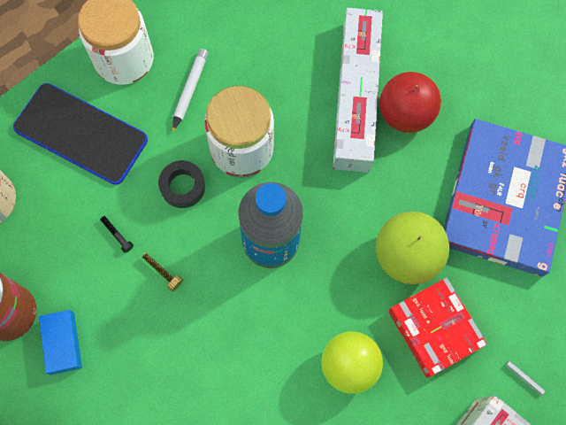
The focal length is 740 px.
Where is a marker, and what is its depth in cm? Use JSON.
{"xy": [189, 88], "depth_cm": 93.1}
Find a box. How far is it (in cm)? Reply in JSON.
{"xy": [358, 90], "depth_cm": 90.3}
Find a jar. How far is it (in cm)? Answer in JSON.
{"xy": [116, 40], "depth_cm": 85.1}
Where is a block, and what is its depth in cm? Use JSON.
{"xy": [60, 342], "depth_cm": 82.8}
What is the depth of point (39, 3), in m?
1.844
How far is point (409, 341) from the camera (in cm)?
83.3
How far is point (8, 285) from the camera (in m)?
0.769
